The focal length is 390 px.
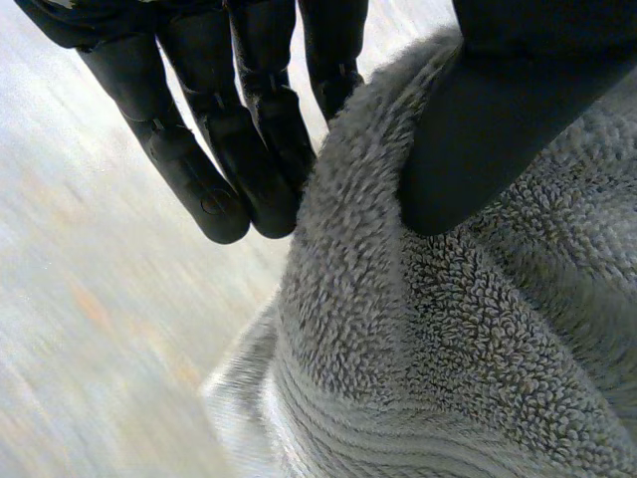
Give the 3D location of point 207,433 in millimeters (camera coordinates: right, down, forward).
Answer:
(-140, 240, 486)

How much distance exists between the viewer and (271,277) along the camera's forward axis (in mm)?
520

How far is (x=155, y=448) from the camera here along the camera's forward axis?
19.02 inches

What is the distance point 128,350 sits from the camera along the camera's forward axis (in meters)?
0.50

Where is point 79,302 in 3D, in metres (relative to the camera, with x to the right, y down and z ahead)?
(-0.317, 0.079, 0.512)

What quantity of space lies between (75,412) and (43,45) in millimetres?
521

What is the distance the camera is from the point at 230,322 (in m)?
0.51

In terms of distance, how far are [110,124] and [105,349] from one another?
1.017ft

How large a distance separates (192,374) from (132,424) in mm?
94

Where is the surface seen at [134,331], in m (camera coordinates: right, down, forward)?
(-0.241, 0.116, 0.507)

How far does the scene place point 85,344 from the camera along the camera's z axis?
0.50 metres

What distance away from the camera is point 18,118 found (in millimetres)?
551

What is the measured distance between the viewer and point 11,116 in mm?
552

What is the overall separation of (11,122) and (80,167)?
122 mm

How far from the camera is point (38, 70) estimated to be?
1.846 ft

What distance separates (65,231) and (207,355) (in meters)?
0.26

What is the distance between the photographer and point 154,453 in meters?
0.48

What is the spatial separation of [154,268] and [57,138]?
9.34 inches
